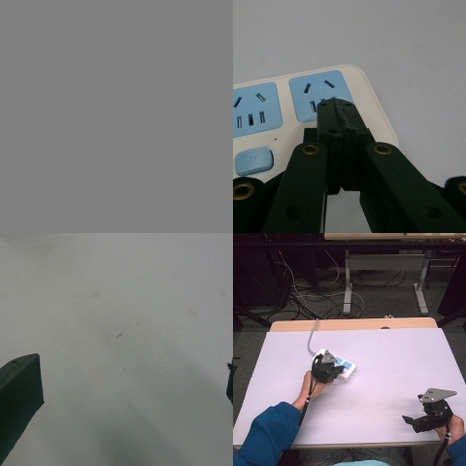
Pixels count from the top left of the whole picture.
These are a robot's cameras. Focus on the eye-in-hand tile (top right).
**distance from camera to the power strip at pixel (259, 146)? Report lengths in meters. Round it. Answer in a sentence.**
The camera is 0.10 m from the power strip at pixel (259, 146).

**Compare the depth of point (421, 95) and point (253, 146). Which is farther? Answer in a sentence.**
The farther one is point (421, 95).

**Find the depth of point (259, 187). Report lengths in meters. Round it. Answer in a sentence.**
It's 0.06 m away.

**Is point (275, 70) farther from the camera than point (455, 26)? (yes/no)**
No

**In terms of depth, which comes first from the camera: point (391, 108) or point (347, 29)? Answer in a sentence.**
Point (391, 108) is nearer the lens.

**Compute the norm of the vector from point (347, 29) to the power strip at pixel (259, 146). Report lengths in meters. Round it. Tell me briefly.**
Somewhere around 0.16 m.

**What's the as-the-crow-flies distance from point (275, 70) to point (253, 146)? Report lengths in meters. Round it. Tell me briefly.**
Around 0.09 m, point to point.

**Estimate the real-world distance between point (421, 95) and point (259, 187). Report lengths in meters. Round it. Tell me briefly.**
~0.15 m

